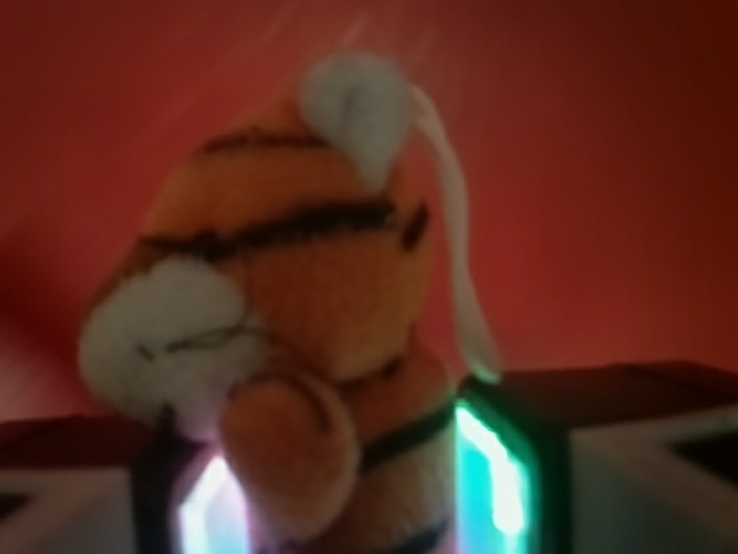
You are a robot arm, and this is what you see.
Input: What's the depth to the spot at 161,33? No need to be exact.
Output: ~0.07 m
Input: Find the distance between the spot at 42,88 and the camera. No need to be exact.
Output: ~0.07 m
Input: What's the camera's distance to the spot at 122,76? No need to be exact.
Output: ~0.07 m
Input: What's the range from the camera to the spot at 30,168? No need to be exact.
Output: ~0.07 m
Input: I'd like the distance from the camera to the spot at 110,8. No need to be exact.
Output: ~0.06 m
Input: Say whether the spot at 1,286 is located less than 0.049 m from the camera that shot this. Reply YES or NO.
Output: NO
